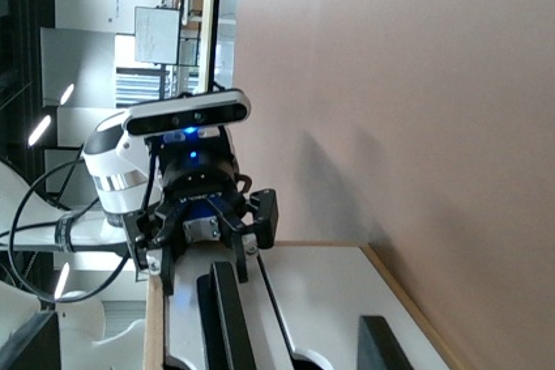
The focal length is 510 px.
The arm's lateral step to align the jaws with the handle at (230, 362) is 0.3 centimeters right.
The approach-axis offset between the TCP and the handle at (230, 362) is 9.3 centimeters.
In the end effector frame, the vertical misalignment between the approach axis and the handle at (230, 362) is 6.8 centimeters down.
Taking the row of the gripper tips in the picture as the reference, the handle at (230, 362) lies below it.
